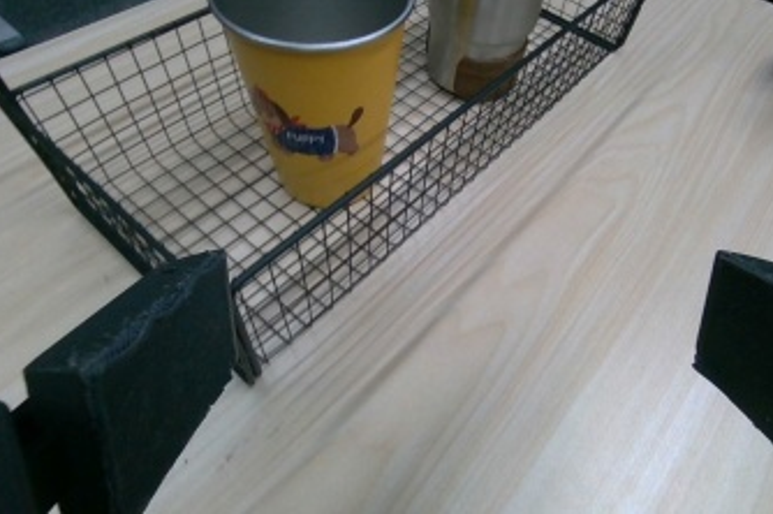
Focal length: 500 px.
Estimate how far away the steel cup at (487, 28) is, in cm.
31.7
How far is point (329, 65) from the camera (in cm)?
19.4
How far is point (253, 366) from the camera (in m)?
0.214
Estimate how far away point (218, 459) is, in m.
0.207
